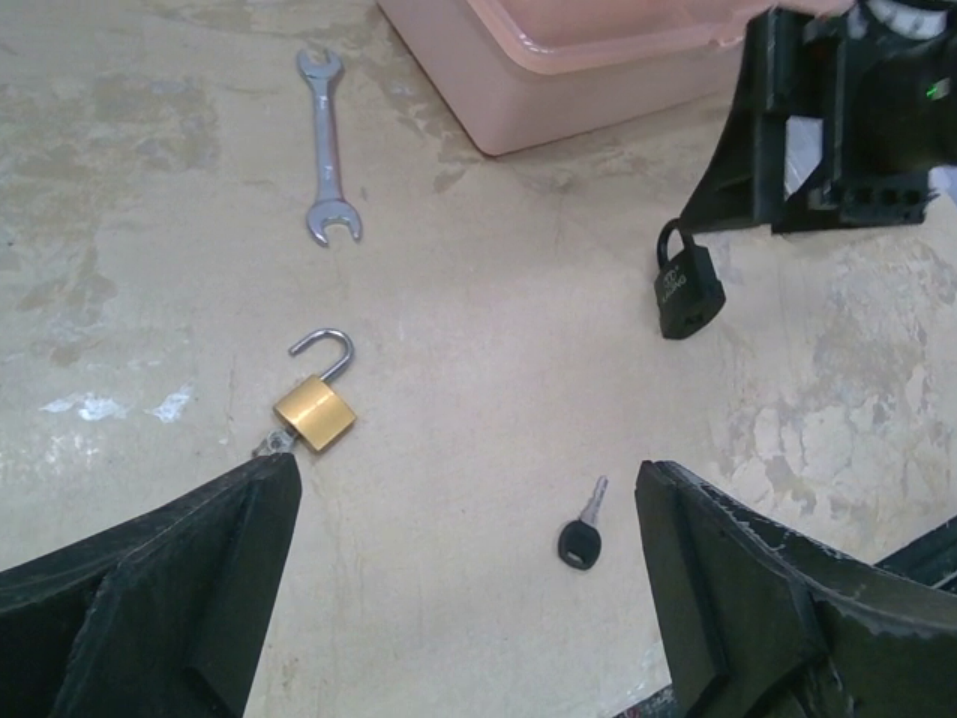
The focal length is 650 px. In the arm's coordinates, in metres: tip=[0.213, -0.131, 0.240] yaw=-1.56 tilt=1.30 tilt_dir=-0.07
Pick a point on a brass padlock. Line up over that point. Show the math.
Brass padlock: at (311, 411)
Spot straight below the gripper: (357, 586)
Gap right in the picture ≈ -0.036 m
Gap up in the picture ≈ 0.092 m
Picture right, in the arm's axes = (cos(yaw), sin(yaw)) = (cos(-1.56), sin(-1.56)) = (0.011, -1.000)
Picture up, in the arm's axes = (-sin(yaw), cos(yaw)) = (1.000, 0.011)
Move = gap right × picture right + gap up × picture up = -0.036 × (0.011, -1.000) + 0.092 × (1.000, 0.011) = (0.092, 0.037) m
New position = tip + move = (0.213, -0.131) + (0.092, 0.037) = (0.305, -0.094) m
Distance to move = √(0.092² + 0.037²) = 0.099 m
Lined up before moving (within 0.02 m)? 0.099 ≥ 0.02, so no
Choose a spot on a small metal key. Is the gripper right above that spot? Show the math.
Small metal key: at (581, 538)
Spot straight below the gripper: (357, 586)
Gap right in the picture ≈ 0.132 m
Gap up in the picture ≈ 0.033 m
Picture right, in the arm's axes = (cos(yaw), sin(yaw)) = (cos(-1.56), sin(-1.56)) = (0.011, -1.000)
Picture up, in the arm's axes = (-sin(yaw), cos(yaw)) = (1.000, 0.011)
Move = gap right × picture right + gap up × picture up = 0.132 × (0.011, -1.000) + 0.033 × (1.000, 0.011) = (0.034, -0.132) m
New position = tip + move = (0.213, -0.131) + (0.034, -0.132) = (0.247, -0.263) m
Distance to move = √(0.034² + (-0.132)²) = 0.136 m
Lined up (within 0.02 m)? 0.136 ≥ 0.02, so no
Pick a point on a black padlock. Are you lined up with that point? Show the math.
Black padlock: at (687, 285)
Spot straight below the gripper: (357, 586)
Gap right in the picture ≈ 0.205 m
Gap up in the picture ≈ 0.205 m
Picture right, in the arm's axes = (cos(yaw), sin(yaw)) = (cos(-1.56), sin(-1.56)) = (0.011, -1.000)
Picture up, in the arm's axes = (-sin(yaw), cos(yaw)) = (1.000, 0.011)
Move = gap right × picture right + gap up × picture up = 0.205 × (0.011, -1.000) + 0.205 × (1.000, 0.011) = (0.207, -0.203) m
New position = tip + move = (0.213, -0.131) + (0.207, -0.203) = (0.420, -0.334) m
Distance to move = √(0.207² + (-0.203)²) = 0.290 m
Lined up (within 0.02 m)? 0.290 ≥ 0.02, so no
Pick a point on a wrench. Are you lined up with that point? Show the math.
Wrench: at (333, 210)
Spot straight below the gripper: (357, 586)
Gap right in the picture ≈ -0.039 m
Gap up in the picture ≈ 0.238 m
Picture right, in the arm's axes = (cos(yaw), sin(yaw)) = (cos(-1.56), sin(-1.56)) = (0.011, -1.000)
Picture up, in the arm's axes = (-sin(yaw), cos(yaw)) = (1.000, 0.011)
Move = gap right × picture right + gap up × picture up = -0.039 × (0.011, -1.000) + 0.238 × (1.000, 0.011) = (0.238, 0.042) m
New position = tip + move = (0.213, -0.131) + (0.238, 0.042) = (0.451, -0.089) m
Distance to move = √(0.238² + 0.042²) = 0.242 m
Lined up (within 0.02 m)? 0.242 ≥ 0.02, so no
